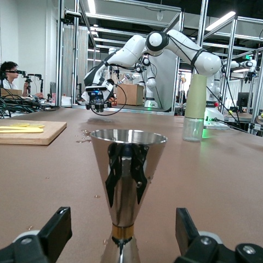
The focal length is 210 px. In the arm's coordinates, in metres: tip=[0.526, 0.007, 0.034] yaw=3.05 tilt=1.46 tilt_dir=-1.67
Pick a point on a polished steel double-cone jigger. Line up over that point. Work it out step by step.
Polished steel double-cone jigger: pixel (127, 180)
Where the gripper would land: (123, 214)
Gap right in the image ≈ 0.002 m
Gap up in the image ≈ -0.038 m, ignoring height (the point only appears above the landing spot because of the viewpoint)
Image right, in the arm's axes = (cos(yaw), sin(yaw)) = (cos(3.05), sin(3.05)) = (-0.996, 0.091)
Image up, in the arm's axes = (-sin(yaw), cos(yaw)) = (-0.091, -0.996)
Move = gap right * image right + gap up * image up = 0.002 * (-0.996, 0.091) + (-0.038) * (-0.091, -0.996) = (0.001, 0.038) m
New position = tip + move = (0.526, 0.007) + (0.001, 0.038) = (0.527, 0.045) m
Distance to move = sqrt(0.001^2 + 0.038^2) = 0.038 m
Lined up already (within 0.02 m)? 0.038 >= 0.02, so no
